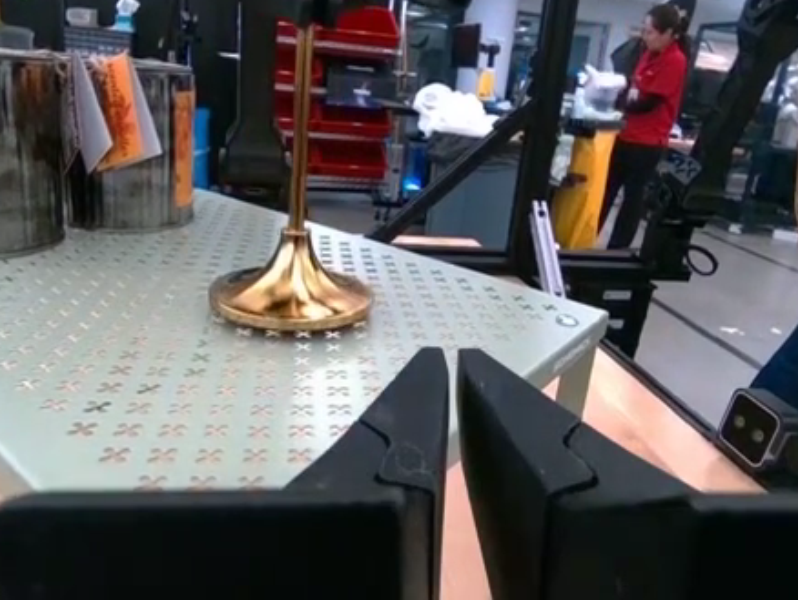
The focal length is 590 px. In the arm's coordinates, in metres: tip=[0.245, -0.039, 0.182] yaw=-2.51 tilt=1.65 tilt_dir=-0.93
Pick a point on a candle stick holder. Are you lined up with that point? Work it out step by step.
Candle stick holder: pixel (294, 290)
Going straight down, the gripper lands at: (424, 583)
Offset right in the picture ≈ -0.051 m
Offset up in the picture ≈ 0.127 m
Picture right, in the arm's axes = (cos(yaw), sin(yaw)) = (cos(-2.51), sin(-2.51)) = (-0.807, -0.590)
Picture up, in the arm's axes = (-sin(yaw), cos(yaw)) = (0.590, -0.807)
Move = offset right * picture right + offset up * picture up = -0.051 * (-0.807, -0.590) + 0.127 * (0.590, -0.807) = (0.116, -0.072) m
New position = tip + move = (0.245, -0.039) + (0.116, -0.072) = (0.361, -0.111) m
Length of the move = sqrt(0.116^2 + (-0.072)^2) = 0.137 m
Lined up (within 0.02 m)? 0.137 >= 0.02, so no
